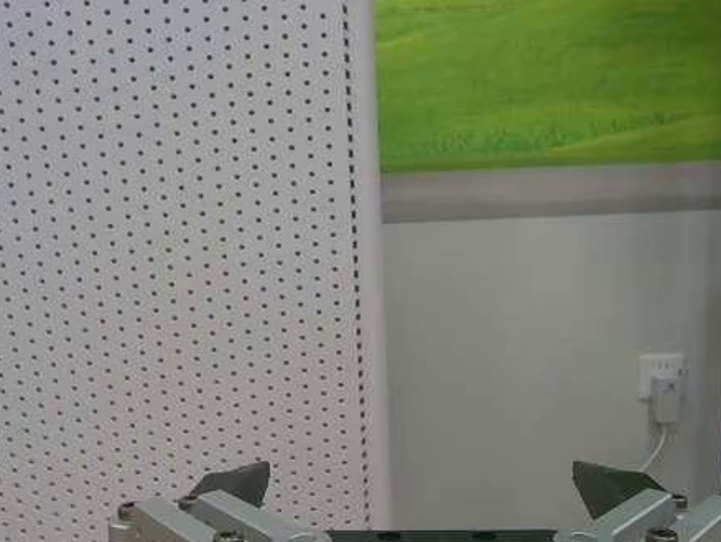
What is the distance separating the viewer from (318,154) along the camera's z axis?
0.605 meters

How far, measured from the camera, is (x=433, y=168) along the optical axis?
1.127 m

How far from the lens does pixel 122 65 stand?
0.598 metres

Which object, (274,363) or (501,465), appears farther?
(501,465)

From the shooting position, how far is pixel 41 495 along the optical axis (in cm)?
63.9

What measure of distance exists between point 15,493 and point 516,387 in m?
0.819

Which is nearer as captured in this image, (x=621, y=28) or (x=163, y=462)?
(x=163, y=462)

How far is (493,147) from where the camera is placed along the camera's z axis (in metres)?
1.121

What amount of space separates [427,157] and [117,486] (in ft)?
2.385

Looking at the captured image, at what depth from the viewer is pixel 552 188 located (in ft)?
3.699

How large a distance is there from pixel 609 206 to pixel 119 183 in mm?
837

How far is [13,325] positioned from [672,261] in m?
1.025

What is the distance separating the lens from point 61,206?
0.610m

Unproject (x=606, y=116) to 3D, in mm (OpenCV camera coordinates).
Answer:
(420, -263, 1113)

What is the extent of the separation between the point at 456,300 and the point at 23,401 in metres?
0.723

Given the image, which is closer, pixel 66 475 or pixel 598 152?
pixel 66 475

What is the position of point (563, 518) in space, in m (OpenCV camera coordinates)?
(0.388, 0.472, 1.191)

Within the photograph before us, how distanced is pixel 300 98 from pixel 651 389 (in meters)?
0.885

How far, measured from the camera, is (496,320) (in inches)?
45.43

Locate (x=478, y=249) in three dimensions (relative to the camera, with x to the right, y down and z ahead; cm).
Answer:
(20.7, -3.6, 114.1)

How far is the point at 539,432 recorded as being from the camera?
3.856 feet
